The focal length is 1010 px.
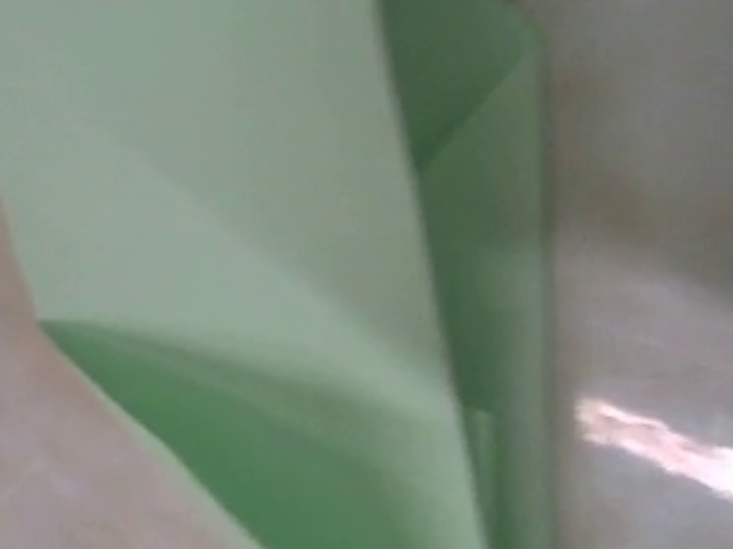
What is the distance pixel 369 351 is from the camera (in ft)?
0.469

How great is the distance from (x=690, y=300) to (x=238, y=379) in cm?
6.7

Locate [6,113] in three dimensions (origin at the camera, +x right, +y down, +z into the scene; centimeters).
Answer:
(-6.1, -2.8, 16.4)

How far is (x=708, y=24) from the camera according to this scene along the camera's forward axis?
0.114 meters

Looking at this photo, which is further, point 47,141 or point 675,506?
point 47,141

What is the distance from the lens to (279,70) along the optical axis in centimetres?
13.7

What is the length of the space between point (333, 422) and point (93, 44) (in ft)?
0.224

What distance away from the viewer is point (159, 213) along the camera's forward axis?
154 mm

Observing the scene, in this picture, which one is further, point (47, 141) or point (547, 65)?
point (47, 141)

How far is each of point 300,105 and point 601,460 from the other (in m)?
0.061

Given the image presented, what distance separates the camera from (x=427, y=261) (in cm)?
13.6

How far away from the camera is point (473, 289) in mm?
136

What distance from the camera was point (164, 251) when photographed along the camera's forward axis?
0.156m

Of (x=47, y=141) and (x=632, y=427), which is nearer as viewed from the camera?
(x=632, y=427)

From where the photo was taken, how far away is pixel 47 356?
0.178m

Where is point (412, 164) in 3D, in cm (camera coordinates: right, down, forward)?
(0.6, -1.4, 13.3)

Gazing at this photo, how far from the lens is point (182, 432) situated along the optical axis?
167mm

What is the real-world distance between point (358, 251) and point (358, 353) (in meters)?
0.015

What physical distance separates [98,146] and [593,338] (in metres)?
0.080

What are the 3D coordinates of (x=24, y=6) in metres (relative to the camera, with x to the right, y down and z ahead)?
(-0.055, -0.043, 0.155)
